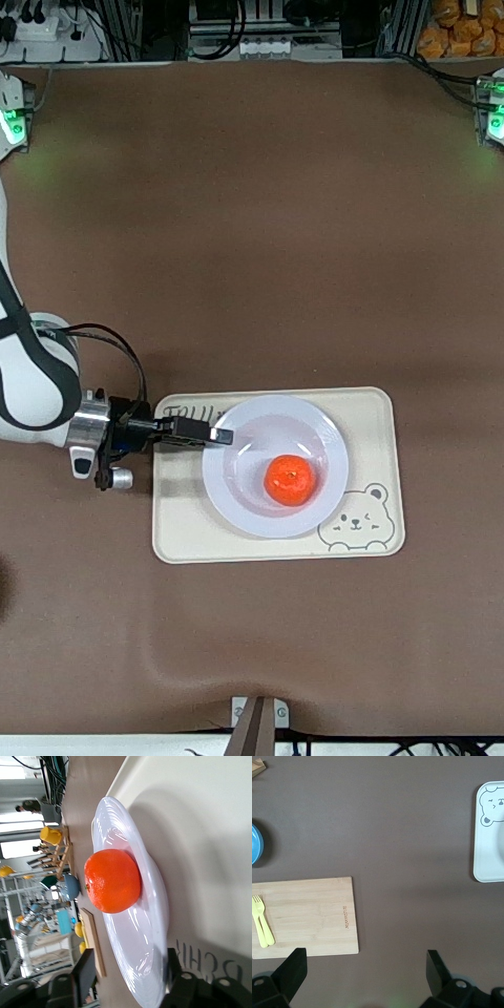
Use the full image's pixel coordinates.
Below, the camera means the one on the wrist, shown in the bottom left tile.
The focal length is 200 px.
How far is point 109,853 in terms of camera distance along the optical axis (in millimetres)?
222

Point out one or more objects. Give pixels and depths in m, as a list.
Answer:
- plate (132, 940): 0.278 m
- orange (113, 881): 0.212 m

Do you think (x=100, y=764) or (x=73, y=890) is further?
(x=73, y=890)

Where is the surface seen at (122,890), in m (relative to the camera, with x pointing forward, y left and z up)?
(0.216, 0.003, -0.009)

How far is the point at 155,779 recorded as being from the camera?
17.9cm

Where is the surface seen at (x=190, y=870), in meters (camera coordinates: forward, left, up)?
(0.153, -0.050, 0.009)

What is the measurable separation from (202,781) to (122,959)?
0.247 meters

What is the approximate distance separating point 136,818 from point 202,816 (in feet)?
0.370

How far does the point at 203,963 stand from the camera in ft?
0.519

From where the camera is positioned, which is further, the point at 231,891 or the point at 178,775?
the point at 178,775

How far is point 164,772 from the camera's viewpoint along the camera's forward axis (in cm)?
16.2

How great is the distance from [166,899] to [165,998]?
0.110 meters

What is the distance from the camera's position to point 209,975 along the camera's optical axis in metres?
0.153

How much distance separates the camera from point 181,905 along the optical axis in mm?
174

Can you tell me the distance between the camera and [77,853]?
86.6cm

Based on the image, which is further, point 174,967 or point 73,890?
point 73,890

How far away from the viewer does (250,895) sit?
0.347ft

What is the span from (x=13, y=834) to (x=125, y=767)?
110.5 centimetres
